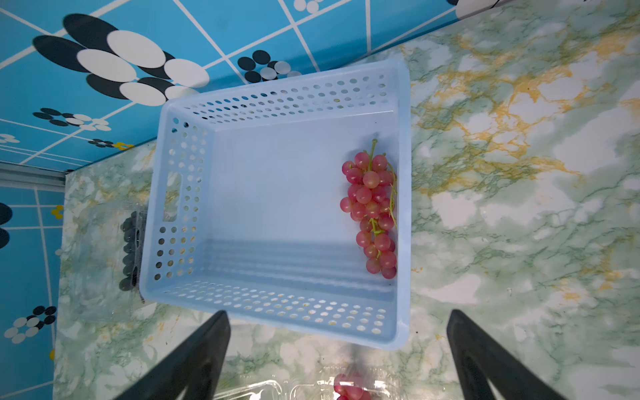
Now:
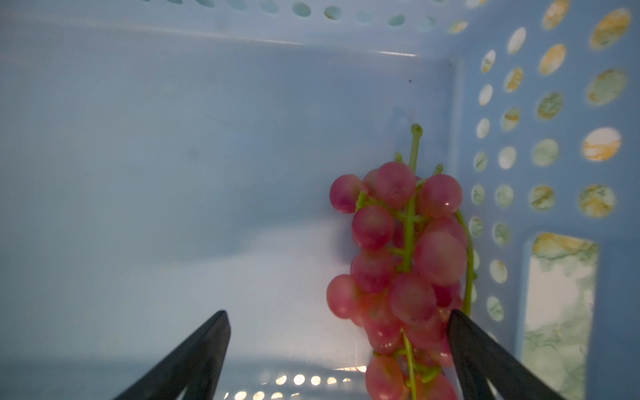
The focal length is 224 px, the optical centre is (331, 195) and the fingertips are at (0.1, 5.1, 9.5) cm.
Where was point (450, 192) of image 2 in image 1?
[381, 160]
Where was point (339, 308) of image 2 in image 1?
[344, 207]
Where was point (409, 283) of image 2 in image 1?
[367, 193]
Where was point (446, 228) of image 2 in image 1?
[381, 173]
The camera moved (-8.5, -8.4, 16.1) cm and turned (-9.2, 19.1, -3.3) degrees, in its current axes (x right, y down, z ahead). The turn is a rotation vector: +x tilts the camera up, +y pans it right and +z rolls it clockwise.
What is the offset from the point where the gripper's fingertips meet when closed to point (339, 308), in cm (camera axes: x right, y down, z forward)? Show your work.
In image 1: (344, 207)
Lens distortion: small
Corrected for the turn = (344, 207) rotated by (9.2, -19.1, 3.3) degrees = (268, 169)
Disparity in y = 169 - 308 = -139 px
Pixels from centre = 169 - 195 = -26 px
Depth = (focal length * move down - pixels from centre * move ahead) / disparity = (224 * (-8.4) - (-26) * 16.1) / (-139) = (-1881.6 - (-418.6)) / (-139) = -1463 / (-139) = 10.5 cm
Right of the camera: about 0.3 cm
Down from the camera: about 4.9 cm
Offset = (right, down, depth) - fingertips = (0.3, 4.9, 10.5) - (0.1, 5.1, 9.5) = (0.2, -0.2, 1.0) cm
Between the fingers? maybe
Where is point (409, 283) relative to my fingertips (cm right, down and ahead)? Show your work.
In image 1: (367, 193)
Lens distortion: small
Corrected for the turn = (367, 193) rotated by (9.2, -19.1, 3.3) degrees = (293, 156)
Disparity in y = 156 - 283 = -127 px
Pixels from centre = 156 - 195 = -39 px
Depth = (focal length * move down - pixels from centre * move ahead) / disparity = (224 * (-8.4) - (-39) * 16.1) / (-127) = (-1881.6 - (-627.9)) / (-127) = -1253.7 / (-127) = 9.9 cm
Right of the camera: about 3.4 cm
Down from the camera: about 3.6 cm
Offset = (right, down, depth) - fingertips = (3.4, 3.6, 9.9) - (0.1, 5.1, 9.5) = (3.3, -1.5, 0.4) cm
Between the fingers? maybe
